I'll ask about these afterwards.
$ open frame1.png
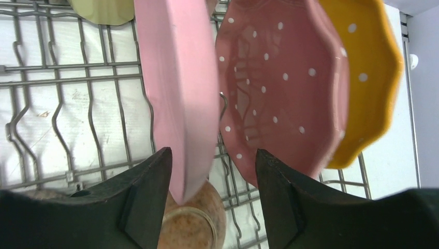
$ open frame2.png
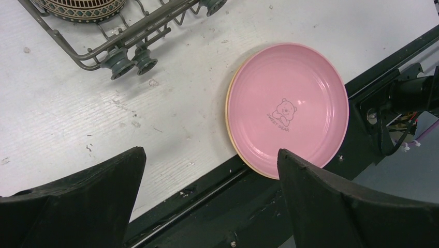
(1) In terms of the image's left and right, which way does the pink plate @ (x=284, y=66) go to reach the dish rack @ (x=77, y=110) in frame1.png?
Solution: left
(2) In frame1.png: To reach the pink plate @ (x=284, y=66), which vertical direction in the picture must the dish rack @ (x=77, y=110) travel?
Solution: up
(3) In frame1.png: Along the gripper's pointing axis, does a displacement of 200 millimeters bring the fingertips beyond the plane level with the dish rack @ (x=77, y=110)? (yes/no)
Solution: yes
